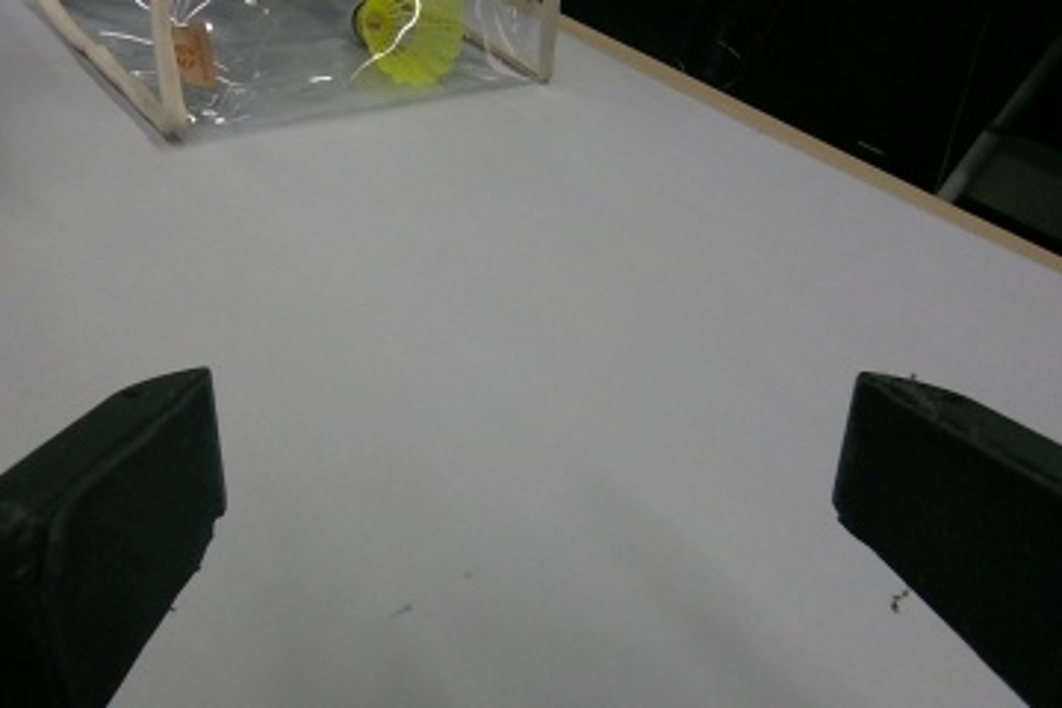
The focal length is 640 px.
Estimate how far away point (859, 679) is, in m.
0.16
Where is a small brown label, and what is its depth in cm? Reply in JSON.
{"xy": [196, 54], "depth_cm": 30.7}
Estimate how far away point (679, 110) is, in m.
0.43
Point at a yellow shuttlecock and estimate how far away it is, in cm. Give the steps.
Location: (411, 30)
Endpoints: (364, 42), (461, 42)
Apparent span = 461 - 364 = 97 px
Real span ≈ 6.0 cm
Depth = focal length × real span / apparent span = 640 × 6.0 / 97 = 39.6 cm
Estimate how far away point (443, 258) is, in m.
0.26
